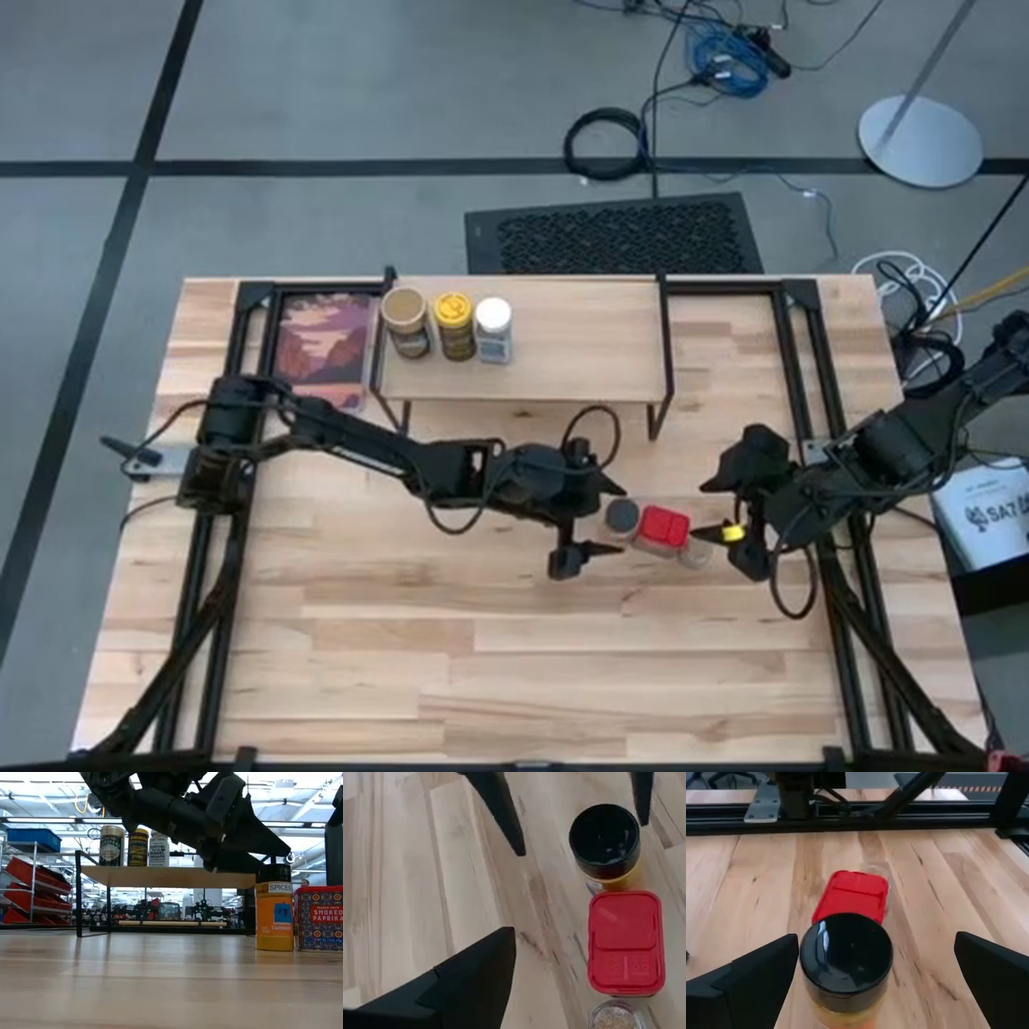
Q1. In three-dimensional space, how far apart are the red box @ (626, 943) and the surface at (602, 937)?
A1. Roughly 1.6 cm.

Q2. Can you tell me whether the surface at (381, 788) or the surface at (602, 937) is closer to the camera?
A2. The surface at (602, 937).

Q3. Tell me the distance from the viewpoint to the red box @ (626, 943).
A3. Roughly 20.2 cm.

